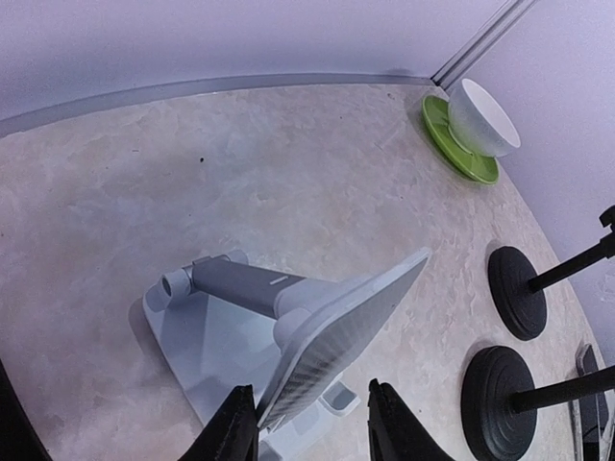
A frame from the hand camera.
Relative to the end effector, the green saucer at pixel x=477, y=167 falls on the right.
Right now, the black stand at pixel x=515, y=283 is 30.8cm from the gripper tips.
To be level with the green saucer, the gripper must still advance 33.1cm.
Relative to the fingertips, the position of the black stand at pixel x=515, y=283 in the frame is higher.
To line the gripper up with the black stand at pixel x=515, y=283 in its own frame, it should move 21.9cm right and 10.0cm down.
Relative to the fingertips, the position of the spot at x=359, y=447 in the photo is lower.
